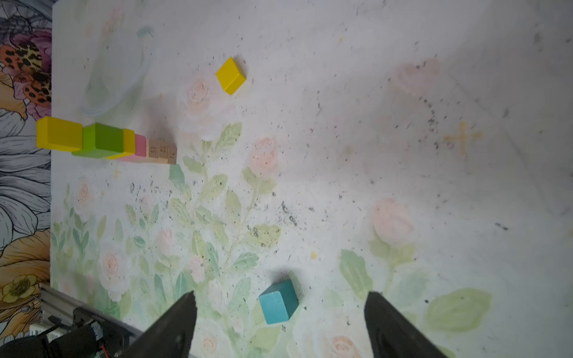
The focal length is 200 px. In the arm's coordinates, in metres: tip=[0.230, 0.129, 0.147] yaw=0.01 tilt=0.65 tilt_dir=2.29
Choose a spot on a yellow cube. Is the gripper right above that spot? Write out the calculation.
Yellow cube: at (231, 78)
Going straight down, the gripper lands at: (335, 239)
Gap right in the picture ≈ -0.128 m
Gap up in the picture ≈ 0.186 m
Picture right, in the arm's axes = (cos(yaw), sin(yaw)) = (cos(0.01), sin(0.01)) = (1.000, 0.010)
Picture up, in the arm's axes = (-sin(yaw), cos(yaw)) = (-0.010, 1.000)
Move = gap right × picture right + gap up × picture up = -0.128 × (1.000, 0.010) + 0.186 × (-0.010, 1.000) = (-0.130, 0.185) m
Target = tip + move = (0.230, 0.129) + (-0.130, 0.185) = (0.100, 0.314) m
Distance to move = √((-0.130)² + 0.185²) = 0.226 m
Lined up (within 0.02 m)? 0.226 ≥ 0.02, so no
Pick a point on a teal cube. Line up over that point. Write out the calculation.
Teal cube: at (279, 300)
Going straight down, the gripper lands at: (335, 239)
Gap right in the picture ≈ -0.053 m
Gap up in the picture ≈ -0.058 m
Picture right, in the arm's axes = (cos(yaw), sin(yaw)) = (cos(0.01), sin(0.01)) = (1.000, 0.010)
Picture up, in the arm's axes = (-sin(yaw), cos(yaw)) = (-0.010, 1.000)
Move = gap right × picture right + gap up × picture up = -0.053 × (1.000, 0.010) + (-0.058) × (-0.010, 1.000) = (-0.052, -0.059) m
Target = tip + move = (0.230, 0.129) + (-0.052, -0.059) = (0.178, 0.070) m
Distance to move = √((-0.052)² + (-0.059)²) = 0.079 m
Lined up before the move (within 0.02 m)? 0.079 ≥ 0.02, so no
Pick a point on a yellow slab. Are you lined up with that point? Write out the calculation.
Yellow slab: at (128, 133)
Going straight down, the gripper lands at: (335, 239)
Gap right in the picture ≈ -0.255 m
Gap up in the picture ≈ 0.122 m
Picture right, in the arm's axes = (cos(yaw), sin(yaw)) = (cos(0.01), sin(0.01)) = (1.000, 0.010)
Picture up, in the arm's axes = (-sin(yaw), cos(yaw)) = (-0.010, 1.000)
Move = gap right × picture right + gap up × picture up = -0.255 × (1.000, 0.010) + 0.122 × (-0.010, 1.000) = (-0.256, 0.119) m
Target = tip + move = (0.230, 0.129) + (-0.256, 0.119) = (-0.026, 0.248) m
Distance to move = √((-0.256)² + 0.119²) = 0.282 m
Lined up (within 0.02 m)? 0.282 ≥ 0.02, so no
